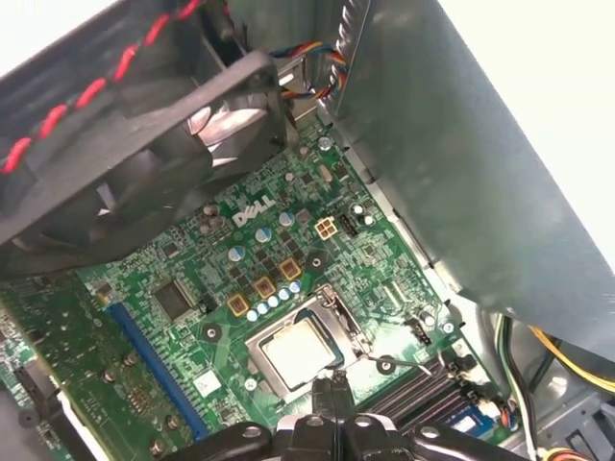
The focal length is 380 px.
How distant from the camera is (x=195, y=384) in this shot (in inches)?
8.98

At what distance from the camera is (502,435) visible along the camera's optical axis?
0.766ft

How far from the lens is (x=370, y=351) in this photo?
227mm

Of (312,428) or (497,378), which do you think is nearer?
(312,428)

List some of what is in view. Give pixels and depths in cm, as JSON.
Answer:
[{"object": "motherboard", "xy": [193, 289], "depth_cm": 22.7}, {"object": "cpu", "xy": [293, 350], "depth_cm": 22.4}, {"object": "fan", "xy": [144, 163], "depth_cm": 11.1}]

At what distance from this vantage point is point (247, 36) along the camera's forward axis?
0.445 feet

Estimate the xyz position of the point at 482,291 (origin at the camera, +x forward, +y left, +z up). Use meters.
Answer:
(0.180, -0.083, -0.027)

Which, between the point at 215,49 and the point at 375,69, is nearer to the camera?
the point at 215,49

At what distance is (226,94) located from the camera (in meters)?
0.085

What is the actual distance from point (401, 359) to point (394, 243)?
71mm

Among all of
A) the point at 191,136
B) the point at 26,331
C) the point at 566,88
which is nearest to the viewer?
the point at 566,88

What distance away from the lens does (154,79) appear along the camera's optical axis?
86 millimetres

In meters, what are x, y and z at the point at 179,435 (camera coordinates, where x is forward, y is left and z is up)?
(0.204, 0.070, -0.108)

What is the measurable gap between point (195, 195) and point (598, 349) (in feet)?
0.527

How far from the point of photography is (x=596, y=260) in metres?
0.091

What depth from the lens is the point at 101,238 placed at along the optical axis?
15.2cm

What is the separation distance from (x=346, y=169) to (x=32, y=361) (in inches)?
8.58

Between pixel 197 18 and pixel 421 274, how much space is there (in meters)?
0.188
